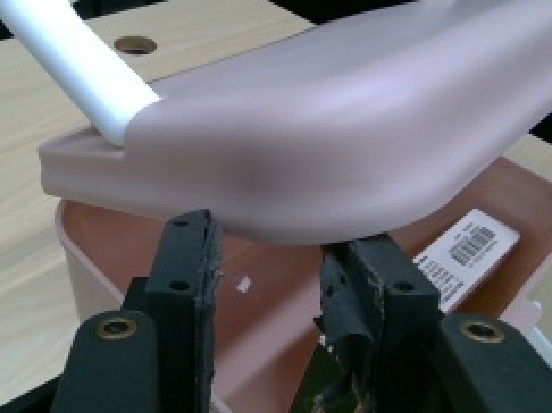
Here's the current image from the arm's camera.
How far is the spot at 178,128 from where the picture was taken? -> The camera's distance to the spot at 178,128 comes out to 10 cm.
What depth would a depth sensor at the camera report for the spot at 264,291? -> The distance from the camera to the spot at 264,291 is 32 cm.
How far would I have to move to get from the spot at 85,277 to the spot at 178,128 in a straight line? -> The spot at 85,277 and the spot at 178,128 are 11 cm apart.
Is the spot at 303,321 more in the foreground than the spot at 539,169? -> Yep.
What's the camera's distance to the spot at 516,12? -> Along the camera's viewing axis, the spot at 516,12 is 14 cm out.
From this vantage point, how far off is the spot at 130,26? -> Seen from the camera, the spot at 130,26 lies at a depth of 61 cm.
